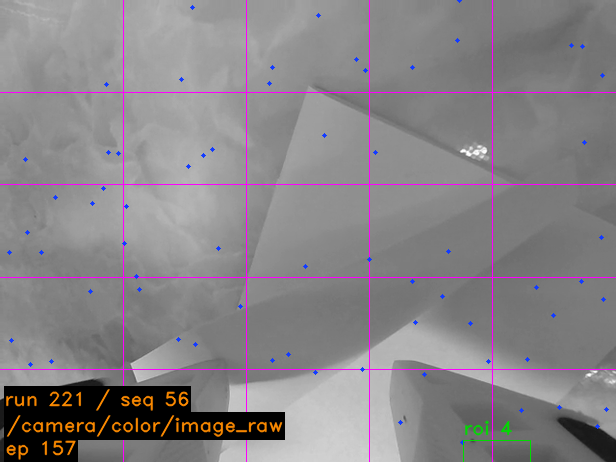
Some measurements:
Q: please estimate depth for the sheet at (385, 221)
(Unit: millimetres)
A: 102
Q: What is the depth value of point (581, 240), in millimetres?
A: 81
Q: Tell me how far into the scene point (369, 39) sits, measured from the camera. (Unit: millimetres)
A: 91
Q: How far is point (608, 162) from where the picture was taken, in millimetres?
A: 75
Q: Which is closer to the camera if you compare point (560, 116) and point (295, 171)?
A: point (560, 116)
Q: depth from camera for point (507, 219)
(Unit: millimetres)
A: 84
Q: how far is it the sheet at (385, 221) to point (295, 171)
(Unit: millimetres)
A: 30
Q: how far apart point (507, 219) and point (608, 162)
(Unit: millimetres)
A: 21
